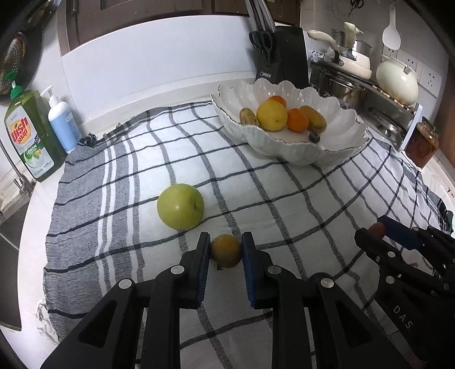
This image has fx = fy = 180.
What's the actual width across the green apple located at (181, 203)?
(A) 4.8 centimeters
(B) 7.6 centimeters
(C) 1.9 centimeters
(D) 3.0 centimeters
A
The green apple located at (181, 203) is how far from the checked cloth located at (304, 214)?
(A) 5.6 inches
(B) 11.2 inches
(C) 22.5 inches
A
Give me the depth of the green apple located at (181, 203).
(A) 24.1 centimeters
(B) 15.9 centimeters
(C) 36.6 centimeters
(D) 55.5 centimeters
B
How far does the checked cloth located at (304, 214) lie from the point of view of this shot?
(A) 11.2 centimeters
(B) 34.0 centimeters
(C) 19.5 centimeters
C
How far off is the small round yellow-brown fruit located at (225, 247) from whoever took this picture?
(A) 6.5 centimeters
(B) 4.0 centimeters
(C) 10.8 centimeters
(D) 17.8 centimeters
C
